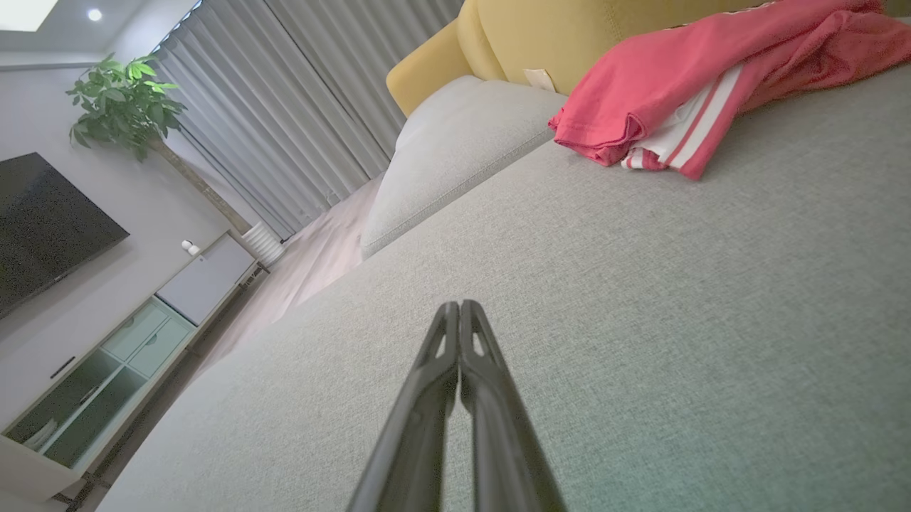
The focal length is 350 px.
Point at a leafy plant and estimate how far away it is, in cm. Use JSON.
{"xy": [121, 99], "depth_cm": 252.2}
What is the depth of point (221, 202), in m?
3.25
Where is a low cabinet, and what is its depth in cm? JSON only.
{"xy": [136, 349], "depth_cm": 189.1}
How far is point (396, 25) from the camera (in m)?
3.19
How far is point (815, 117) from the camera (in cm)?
20.8
